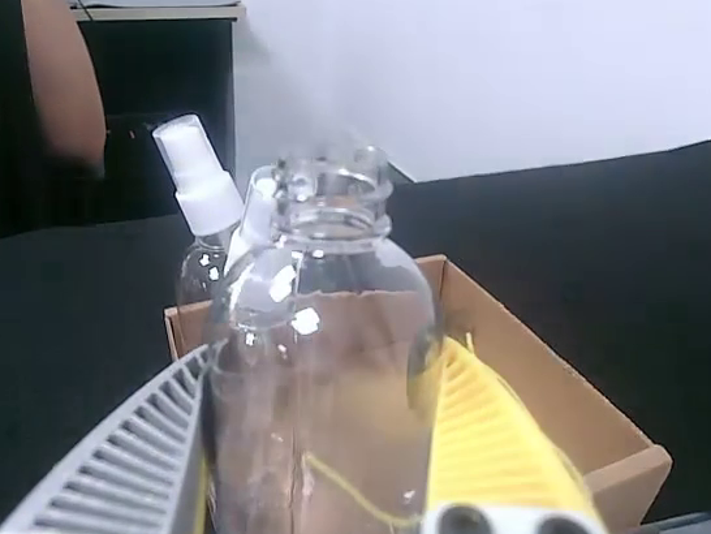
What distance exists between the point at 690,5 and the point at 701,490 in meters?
0.670

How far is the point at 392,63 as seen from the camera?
4.286 ft

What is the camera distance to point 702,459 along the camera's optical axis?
299mm

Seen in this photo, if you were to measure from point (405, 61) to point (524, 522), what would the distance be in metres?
1.280

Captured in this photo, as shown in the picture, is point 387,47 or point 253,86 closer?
point 387,47

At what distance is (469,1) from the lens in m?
1.064

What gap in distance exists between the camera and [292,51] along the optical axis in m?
1.694

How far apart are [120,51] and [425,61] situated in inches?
32.06

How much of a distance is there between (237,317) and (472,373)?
0.045 metres

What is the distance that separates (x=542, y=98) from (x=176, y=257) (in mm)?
703

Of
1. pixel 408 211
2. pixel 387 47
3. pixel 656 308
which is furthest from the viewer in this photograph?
pixel 387 47

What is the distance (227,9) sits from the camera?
156.2cm

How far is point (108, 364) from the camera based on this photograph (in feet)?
1.205

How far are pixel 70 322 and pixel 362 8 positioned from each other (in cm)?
116.0

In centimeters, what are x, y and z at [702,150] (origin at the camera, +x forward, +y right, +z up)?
(71.2, 40.9, 13.8)

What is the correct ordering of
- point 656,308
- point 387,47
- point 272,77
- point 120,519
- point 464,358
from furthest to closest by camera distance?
point 272,77 > point 387,47 > point 656,308 > point 464,358 > point 120,519

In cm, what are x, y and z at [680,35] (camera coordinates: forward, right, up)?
(75.3, 40.7, 29.0)

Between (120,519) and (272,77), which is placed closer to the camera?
(120,519)

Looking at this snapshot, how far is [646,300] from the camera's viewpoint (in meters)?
0.425

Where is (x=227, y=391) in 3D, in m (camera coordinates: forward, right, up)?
(0.101, -0.022, -0.021)

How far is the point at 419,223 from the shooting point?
0.556 m

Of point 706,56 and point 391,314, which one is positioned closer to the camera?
point 391,314

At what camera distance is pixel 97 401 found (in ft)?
1.103
